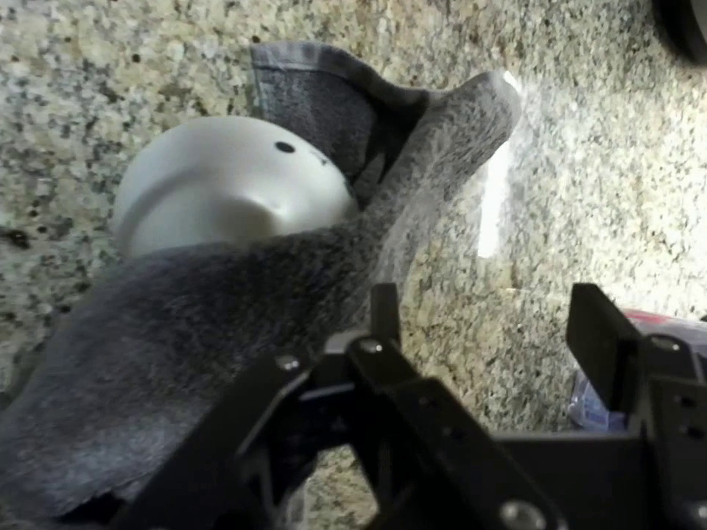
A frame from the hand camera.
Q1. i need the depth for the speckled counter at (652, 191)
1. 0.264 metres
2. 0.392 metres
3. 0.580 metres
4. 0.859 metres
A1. 3

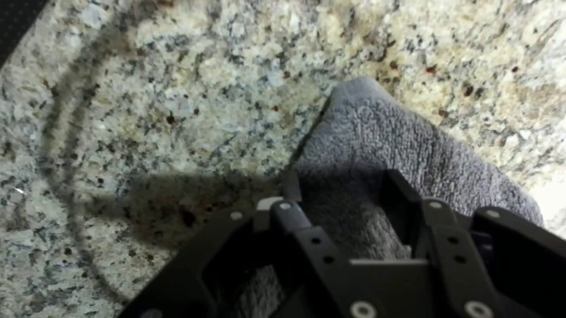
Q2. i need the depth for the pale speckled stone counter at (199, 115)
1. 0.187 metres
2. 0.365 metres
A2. 1

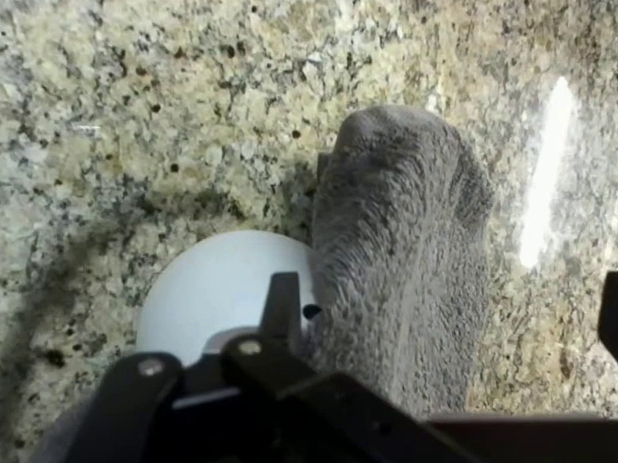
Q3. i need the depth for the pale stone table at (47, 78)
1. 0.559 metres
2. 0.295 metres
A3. 2

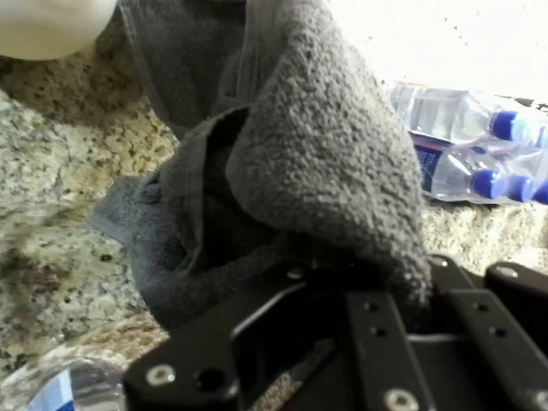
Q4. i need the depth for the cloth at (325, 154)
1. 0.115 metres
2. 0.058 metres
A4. 1

